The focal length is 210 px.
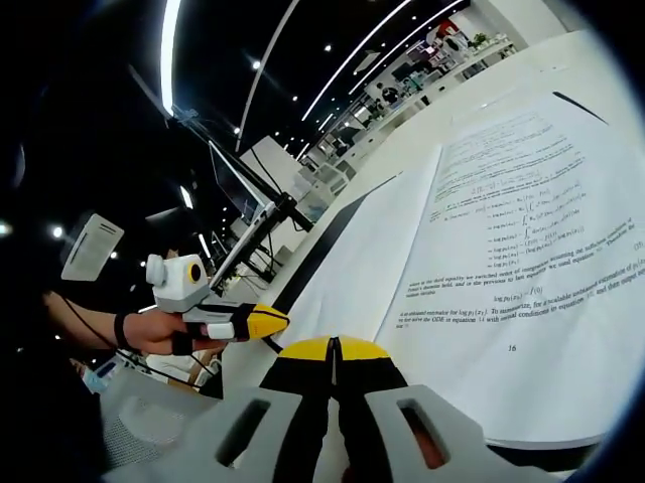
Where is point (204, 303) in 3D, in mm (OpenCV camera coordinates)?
(-171, 77, 244)

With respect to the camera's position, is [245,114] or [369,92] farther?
[369,92]

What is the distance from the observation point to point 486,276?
80 millimetres

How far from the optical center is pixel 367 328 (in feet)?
0.414

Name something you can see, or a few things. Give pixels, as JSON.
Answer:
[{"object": "printed page", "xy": [525, 231]}]

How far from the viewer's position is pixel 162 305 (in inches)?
7.83

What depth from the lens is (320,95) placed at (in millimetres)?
4570

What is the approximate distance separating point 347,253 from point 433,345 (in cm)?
18.4

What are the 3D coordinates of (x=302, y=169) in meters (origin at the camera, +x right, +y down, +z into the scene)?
(-0.522, -1.446, 3.814)

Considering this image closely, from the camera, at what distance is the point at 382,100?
4.480m

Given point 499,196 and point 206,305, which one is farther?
point 206,305

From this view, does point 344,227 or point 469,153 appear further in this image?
point 344,227

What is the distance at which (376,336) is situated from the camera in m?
0.114

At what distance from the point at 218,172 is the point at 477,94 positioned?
766 millimetres

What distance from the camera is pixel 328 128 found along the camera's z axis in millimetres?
5061

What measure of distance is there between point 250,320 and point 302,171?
3.891 m

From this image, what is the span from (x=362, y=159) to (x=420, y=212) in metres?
2.745

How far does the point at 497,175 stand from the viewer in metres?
0.115
